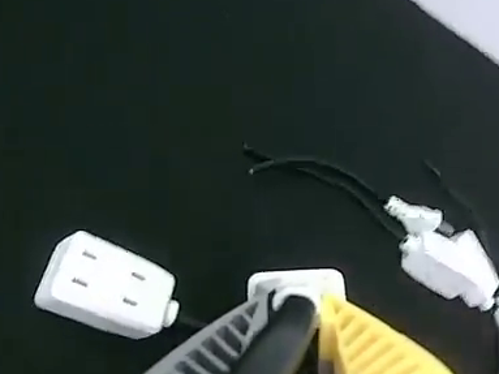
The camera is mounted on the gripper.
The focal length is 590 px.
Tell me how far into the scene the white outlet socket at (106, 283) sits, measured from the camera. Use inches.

9.7 in

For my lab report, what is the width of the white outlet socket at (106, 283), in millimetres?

34 mm

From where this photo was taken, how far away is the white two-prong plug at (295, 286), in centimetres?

13.1 cm

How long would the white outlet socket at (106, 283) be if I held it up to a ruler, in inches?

2.3 in

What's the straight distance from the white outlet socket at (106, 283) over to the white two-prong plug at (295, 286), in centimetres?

14.3 cm

